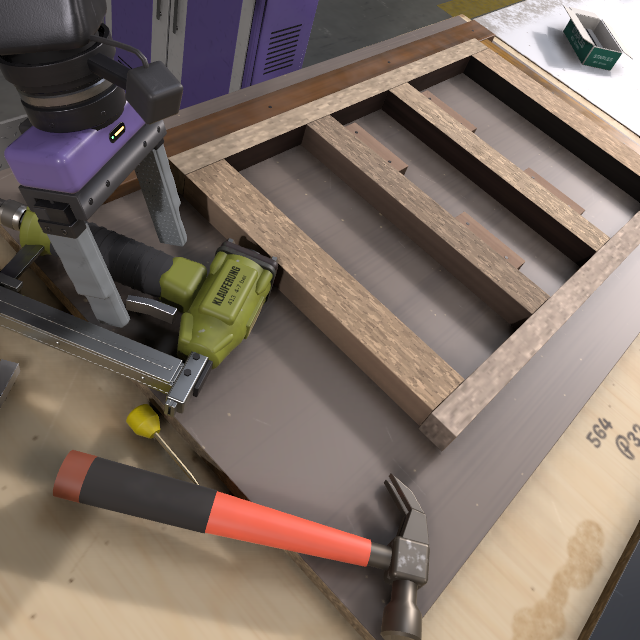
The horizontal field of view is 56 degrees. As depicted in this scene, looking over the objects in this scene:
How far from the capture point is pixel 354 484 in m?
0.485

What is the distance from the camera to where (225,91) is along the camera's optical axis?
127.8 cm

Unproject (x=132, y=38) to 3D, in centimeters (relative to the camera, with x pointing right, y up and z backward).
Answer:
(-43.8, 65.7, -141.7)

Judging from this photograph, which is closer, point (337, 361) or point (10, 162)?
point (10, 162)

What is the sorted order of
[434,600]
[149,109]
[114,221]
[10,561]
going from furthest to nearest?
[114,221] > [434,600] > [10,561] > [149,109]

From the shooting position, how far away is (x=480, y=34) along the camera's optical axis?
973 mm

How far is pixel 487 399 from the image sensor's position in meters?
0.531

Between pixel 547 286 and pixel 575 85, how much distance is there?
0.532 meters

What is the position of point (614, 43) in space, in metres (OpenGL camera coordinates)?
(0.531, 0.499, -1.095)

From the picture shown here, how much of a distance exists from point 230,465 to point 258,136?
0.368 meters

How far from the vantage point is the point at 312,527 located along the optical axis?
0.436 m

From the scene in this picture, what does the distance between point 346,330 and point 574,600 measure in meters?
0.289

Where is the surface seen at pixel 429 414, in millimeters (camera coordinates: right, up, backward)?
(93, -80, -516)

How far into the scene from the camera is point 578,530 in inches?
20.97

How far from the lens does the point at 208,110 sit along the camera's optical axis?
2.349 ft

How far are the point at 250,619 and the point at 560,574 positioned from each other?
0.261 meters

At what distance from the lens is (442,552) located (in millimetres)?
471

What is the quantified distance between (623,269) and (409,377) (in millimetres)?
378

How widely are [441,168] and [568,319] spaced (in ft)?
0.809

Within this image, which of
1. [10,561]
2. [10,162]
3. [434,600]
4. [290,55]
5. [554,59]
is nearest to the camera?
[10,162]

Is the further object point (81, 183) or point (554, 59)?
point (554, 59)

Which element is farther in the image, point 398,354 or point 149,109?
point 398,354

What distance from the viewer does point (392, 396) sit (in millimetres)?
539
